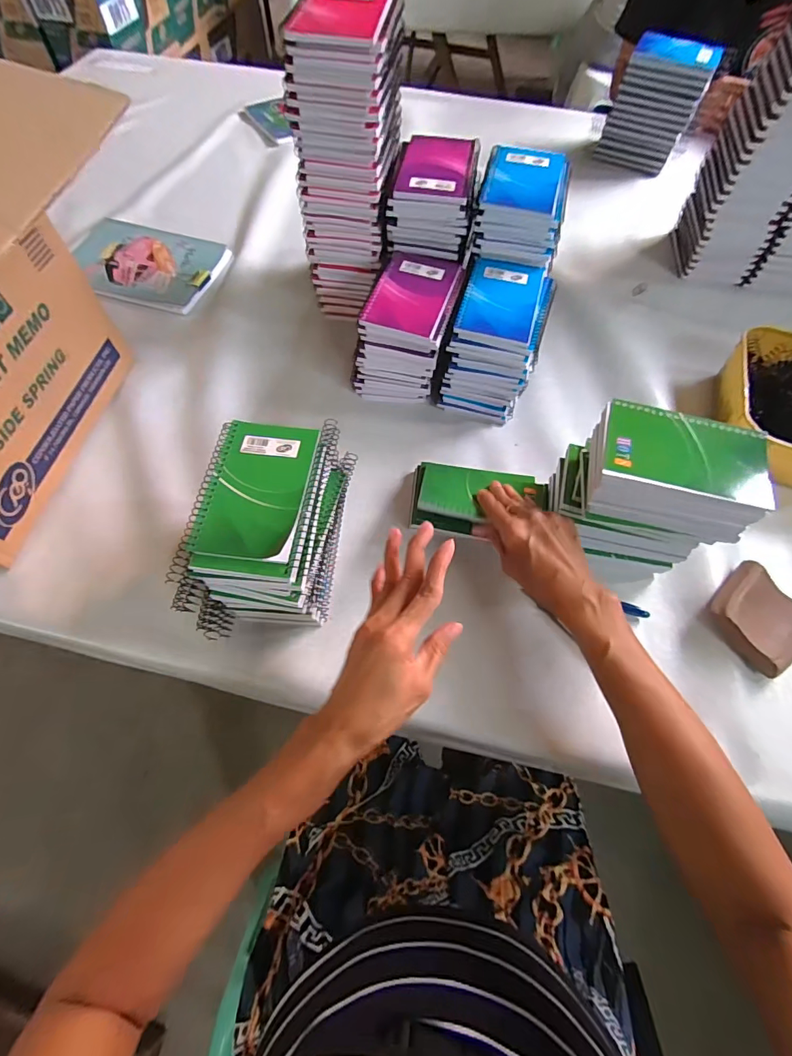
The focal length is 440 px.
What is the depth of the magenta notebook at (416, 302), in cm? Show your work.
Edges: (423, 259), (393, 345)
True size: about 10.3 cm
Size in the image = sqrt((423 - 393)^2 + (345 - 259)^2) = 91 px
Depth = focal length * true size / size in the image = 440 * 10.3 / 91 = 49.8 cm
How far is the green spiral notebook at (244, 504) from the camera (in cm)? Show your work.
Edges: (269, 425), (233, 581)
True size: about 13.4 cm
Size in the image = sqrt((269 - 233)^2 + (581 - 425)^2) = 160 px
Depth = focal length * true size / size in the image = 440 * 13.4 / 160 = 36.9 cm
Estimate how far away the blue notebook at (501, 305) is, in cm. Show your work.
Edges: (511, 264), (488, 345)
True size: about 9.5 cm
Size in the image = sqrt((511 - 488)^2 + (345 - 264)^2) = 84 px
Depth = focal length * true size / size in the image = 440 * 9.5 / 84 = 49.8 cm
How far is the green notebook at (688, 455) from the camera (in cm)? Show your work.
Edges: (605, 433), (769, 472)
True size: about 14.1 cm
Size in the image = sqrt((769 - 605)^2 + (472 - 433)^2) = 169 px
Depth = focal length * true size / size in the image = 440 * 14.1 / 169 = 36.7 cm
